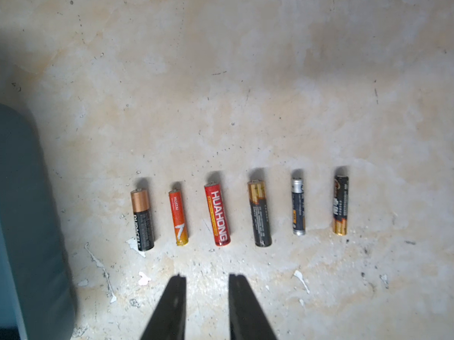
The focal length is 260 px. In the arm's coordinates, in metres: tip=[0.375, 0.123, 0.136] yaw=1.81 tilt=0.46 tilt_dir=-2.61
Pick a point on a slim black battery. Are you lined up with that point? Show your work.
Slim black battery: pixel (257, 193)
Where the gripper would land: (221, 210)
Gap right in the image ≈ 0.028 m
Gap up in the image ≈ 0.014 m
Image right, in the arm's axes = (cos(yaw), sin(yaw)) = (cos(1.81), sin(1.81)) = (-0.237, 0.972)
Image up, in the arm's axes = (-sin(yaw), cos(yaw)) = (-0.972, -0.237)
Move = gap right × image right + gap up × image up = 0.028 × (-0.237, 0.972) + 0.014 × (-0.972, -0.237) = (-0.020, 0.024) m
Goal = tip + move = (0.375, 0.123) + (-0.020, 0.024) = (0.355, 0.147) m
Distance to move = √((-0.020)² + 0.024²) = 0.031 m
Lined up (within 0.02 m)? 0.031 ≥ 0.02, so no
